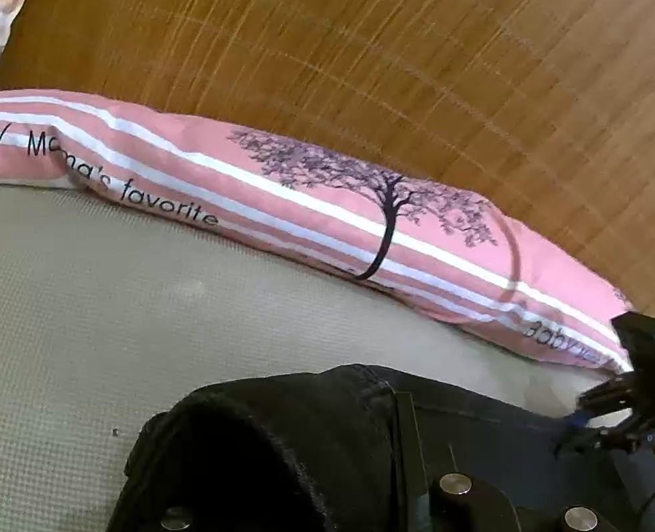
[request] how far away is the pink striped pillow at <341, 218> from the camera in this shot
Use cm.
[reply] about 28.9cm
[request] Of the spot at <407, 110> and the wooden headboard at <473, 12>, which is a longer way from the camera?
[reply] the spot at <407, 110>
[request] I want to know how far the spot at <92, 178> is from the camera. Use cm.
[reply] about 23.5cm
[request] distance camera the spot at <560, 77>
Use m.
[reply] about 0.386m
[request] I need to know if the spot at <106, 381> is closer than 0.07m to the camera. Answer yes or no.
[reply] no
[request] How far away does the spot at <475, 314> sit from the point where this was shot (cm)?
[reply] about 35.4cm
